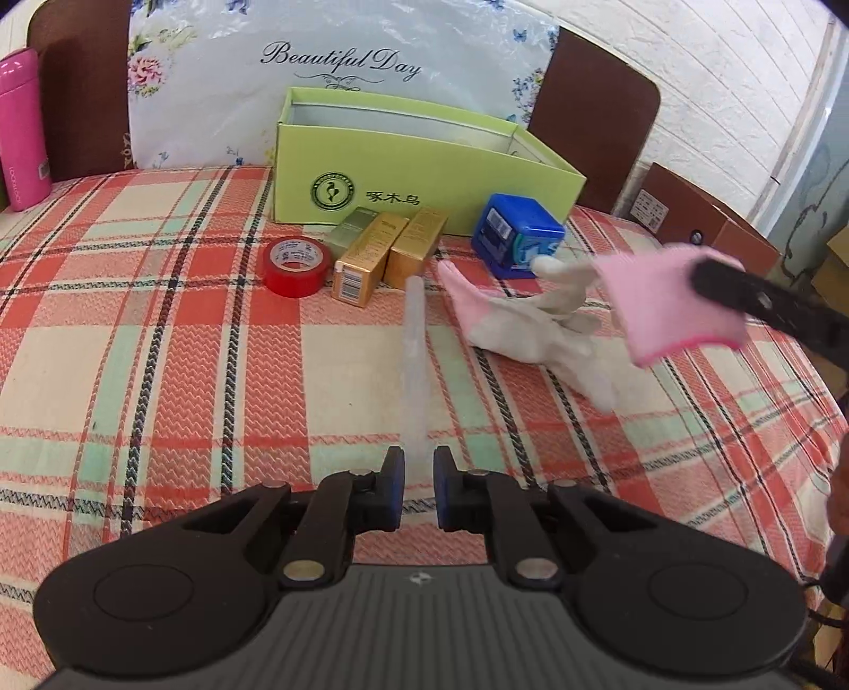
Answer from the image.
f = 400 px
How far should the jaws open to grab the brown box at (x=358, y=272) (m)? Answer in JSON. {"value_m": 0.026}
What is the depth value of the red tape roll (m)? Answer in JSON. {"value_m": 0.246}
